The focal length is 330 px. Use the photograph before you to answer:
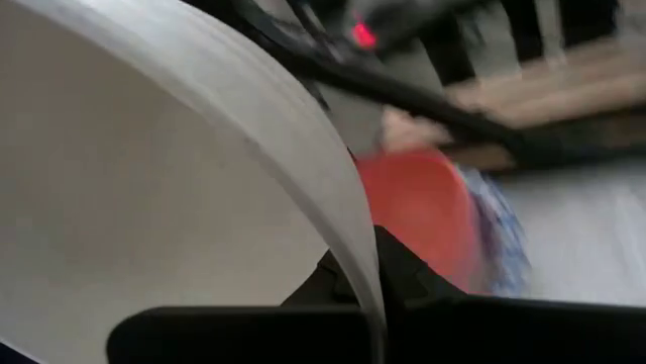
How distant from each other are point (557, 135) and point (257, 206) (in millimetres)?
325

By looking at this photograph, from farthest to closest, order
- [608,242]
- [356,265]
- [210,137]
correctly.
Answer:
[608,242]
[210,137]
[356,265]

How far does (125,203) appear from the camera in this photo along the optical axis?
137mm

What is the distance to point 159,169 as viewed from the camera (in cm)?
12.9

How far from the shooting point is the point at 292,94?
80 millimetres

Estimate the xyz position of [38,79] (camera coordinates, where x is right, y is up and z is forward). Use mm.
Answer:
(-93, 35, 106)

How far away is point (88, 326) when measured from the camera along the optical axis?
146 mm

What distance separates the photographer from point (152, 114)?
11.6cm

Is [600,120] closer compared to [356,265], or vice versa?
[356,265]

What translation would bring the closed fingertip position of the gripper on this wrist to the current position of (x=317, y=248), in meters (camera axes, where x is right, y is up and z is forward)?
(-0.013, -0.004, 0.012)

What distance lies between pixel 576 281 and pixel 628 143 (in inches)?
5.47

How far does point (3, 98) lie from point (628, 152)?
1.351ft

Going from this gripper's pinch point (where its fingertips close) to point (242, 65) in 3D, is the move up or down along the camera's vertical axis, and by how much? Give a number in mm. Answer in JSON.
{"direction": "up", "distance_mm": 44}

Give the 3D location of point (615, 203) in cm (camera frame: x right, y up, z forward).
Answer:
(23.8, -1.5, 26.7)

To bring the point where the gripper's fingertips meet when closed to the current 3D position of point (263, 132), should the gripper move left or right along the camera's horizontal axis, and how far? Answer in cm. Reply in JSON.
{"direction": "left", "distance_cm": 2.1}

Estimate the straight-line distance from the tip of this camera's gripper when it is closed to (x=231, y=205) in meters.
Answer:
0.05

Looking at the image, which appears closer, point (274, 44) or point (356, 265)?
point (356, 265)

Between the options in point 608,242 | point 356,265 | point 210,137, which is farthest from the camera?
point 608,242

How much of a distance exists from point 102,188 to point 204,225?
0.04 meters

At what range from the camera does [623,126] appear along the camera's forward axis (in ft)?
0.96

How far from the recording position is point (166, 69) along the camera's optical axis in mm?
49

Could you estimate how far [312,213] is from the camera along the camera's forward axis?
0.06 meters

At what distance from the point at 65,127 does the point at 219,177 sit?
5.7 cm

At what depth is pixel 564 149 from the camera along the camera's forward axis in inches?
12.36

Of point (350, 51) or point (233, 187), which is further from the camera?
point (350, 51)

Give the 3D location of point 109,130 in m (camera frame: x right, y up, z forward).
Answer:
(-0.079, 0.020, 0.120)

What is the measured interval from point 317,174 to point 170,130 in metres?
0.08
